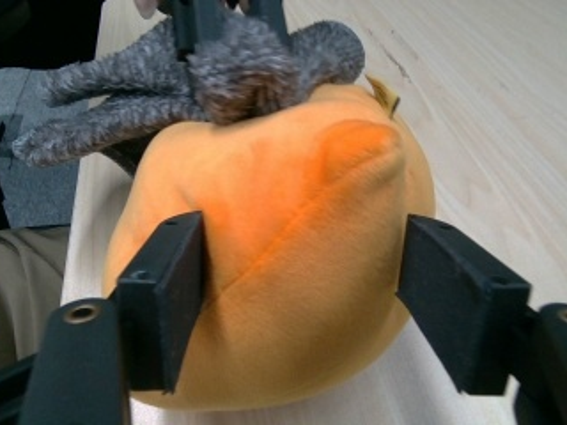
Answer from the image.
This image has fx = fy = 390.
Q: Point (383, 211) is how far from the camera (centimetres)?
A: around 9.0 cm
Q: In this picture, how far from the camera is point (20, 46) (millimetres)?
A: around 1082 mm
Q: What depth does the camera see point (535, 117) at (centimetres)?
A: around 31.5 cm
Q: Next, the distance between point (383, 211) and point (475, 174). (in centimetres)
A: around 20.7 cm
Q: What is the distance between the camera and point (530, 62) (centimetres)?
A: around 37.6 cm
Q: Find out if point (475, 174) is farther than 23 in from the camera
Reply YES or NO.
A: NO
